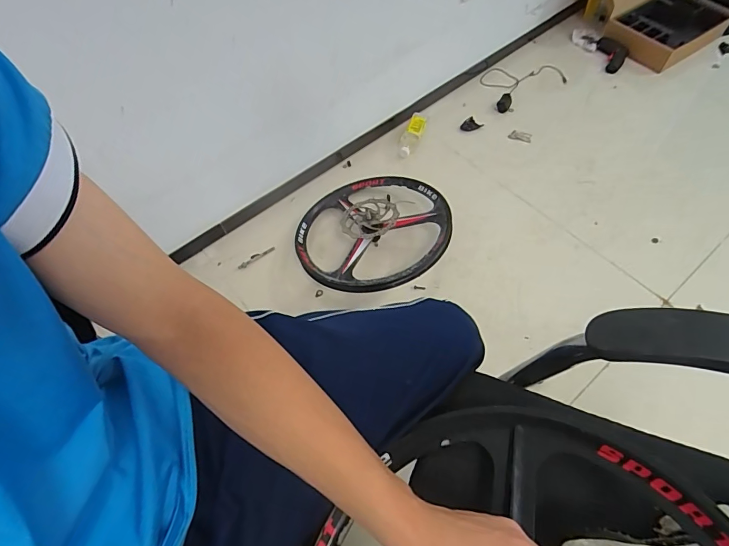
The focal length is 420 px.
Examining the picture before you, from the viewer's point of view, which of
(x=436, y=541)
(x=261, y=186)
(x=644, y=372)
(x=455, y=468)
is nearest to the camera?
(x=436, y=541)

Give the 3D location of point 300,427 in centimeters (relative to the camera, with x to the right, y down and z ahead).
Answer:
(-4.7, 11.4, 30.6)

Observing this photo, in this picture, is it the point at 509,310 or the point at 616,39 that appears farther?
the point at 616,39

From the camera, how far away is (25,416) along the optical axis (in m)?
0.26

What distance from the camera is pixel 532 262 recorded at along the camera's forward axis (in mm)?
1102

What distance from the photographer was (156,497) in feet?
1.17

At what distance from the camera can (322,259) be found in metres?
1.17

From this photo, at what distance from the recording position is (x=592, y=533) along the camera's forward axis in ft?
1.17

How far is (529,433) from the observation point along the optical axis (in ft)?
1.37

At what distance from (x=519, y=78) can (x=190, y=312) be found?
1.59 m

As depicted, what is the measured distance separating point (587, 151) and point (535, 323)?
67.6cm

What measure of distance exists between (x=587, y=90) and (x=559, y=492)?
1.45m

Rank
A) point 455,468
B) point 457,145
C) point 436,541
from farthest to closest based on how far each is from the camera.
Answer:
point 457,145 → point 455,468 → point 436,541

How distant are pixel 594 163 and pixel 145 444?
1.37 meters

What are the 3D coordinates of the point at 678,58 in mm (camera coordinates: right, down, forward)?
(1132, -777, 1498)

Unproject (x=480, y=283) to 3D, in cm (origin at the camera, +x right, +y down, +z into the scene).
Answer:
(30.1, 2.7, 107.4)

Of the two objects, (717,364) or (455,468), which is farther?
(455,468)

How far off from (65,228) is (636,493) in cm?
55.6

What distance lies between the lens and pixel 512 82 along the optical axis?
4.958ft

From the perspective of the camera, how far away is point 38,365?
0.26 meters

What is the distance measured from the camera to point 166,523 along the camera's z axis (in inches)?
14.45

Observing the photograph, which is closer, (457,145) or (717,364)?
(717,364)

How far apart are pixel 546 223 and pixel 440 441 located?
89.8cm
